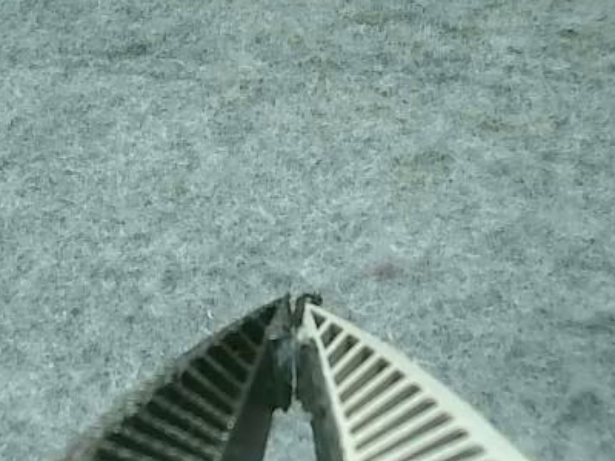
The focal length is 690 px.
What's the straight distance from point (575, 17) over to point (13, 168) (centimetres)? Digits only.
16.5
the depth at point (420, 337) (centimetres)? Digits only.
16.3
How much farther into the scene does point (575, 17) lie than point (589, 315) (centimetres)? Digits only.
2.7
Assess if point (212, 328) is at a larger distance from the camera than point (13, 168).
No
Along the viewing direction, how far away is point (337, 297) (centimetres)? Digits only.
17.1
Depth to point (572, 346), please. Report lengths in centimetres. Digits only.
15.6
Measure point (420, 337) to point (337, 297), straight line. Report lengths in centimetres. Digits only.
2.2
